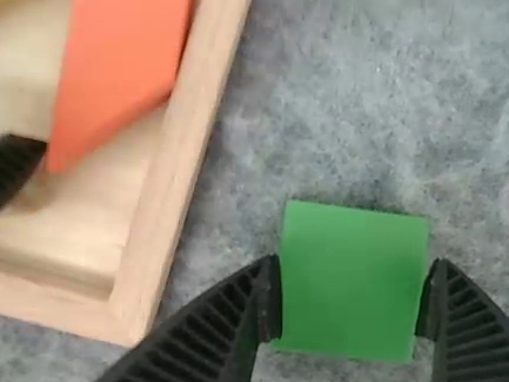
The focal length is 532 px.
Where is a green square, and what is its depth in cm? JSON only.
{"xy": [351, 249], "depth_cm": 12.9}
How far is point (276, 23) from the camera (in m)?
0.139
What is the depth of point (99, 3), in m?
0.126
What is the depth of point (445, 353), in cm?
9.6
